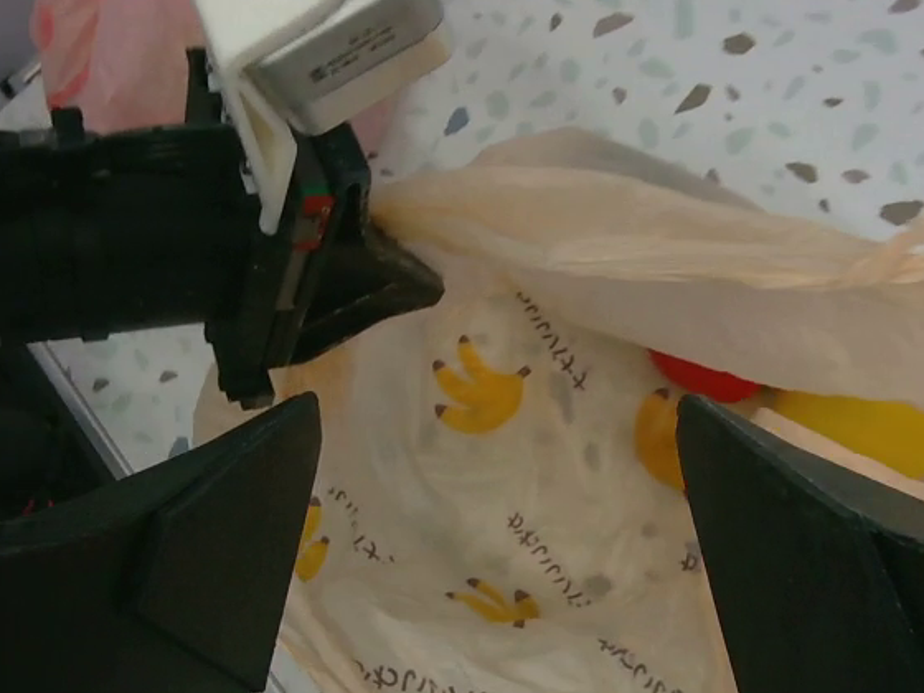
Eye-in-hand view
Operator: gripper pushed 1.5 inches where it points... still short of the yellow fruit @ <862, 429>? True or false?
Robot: true
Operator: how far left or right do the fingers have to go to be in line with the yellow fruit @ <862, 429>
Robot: right 7.1 inches
